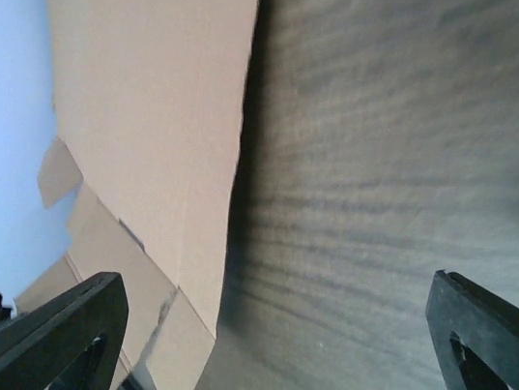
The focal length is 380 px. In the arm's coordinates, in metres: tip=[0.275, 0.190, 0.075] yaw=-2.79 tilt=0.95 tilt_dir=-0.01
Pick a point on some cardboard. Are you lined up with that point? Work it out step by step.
Cardboard: at (152, 3)
Spot straight below the gripper: (425, 237)
Error right in the image ≈ -0.242 m
Error up in the image ≈ 0.126 m
Image right, in the arm's axes = (cos(yaw), sin(yaw)) = (cos(-2.79), sin(-2.79)) = (-0.939, -0.344)
Image up, in the arm's axes = (-sin(yaw), cos(yaw)) = (0.344, -0.939)
Move = error right · image right + error up · image up = -0.242 · (-0.939, -0.344) + 0.126 · (0.344, -0.939) = (0.271, -0.035) m
New position = tip + move = (0.275, 0.190) + (0.271, -0.035) = (0.546, 0.155) m
Distance to move = √(0.271² + (-0.035)²) = 0.273 m
Lined up (within 0.02 m)? 0.273 ≥ 0.02, so no
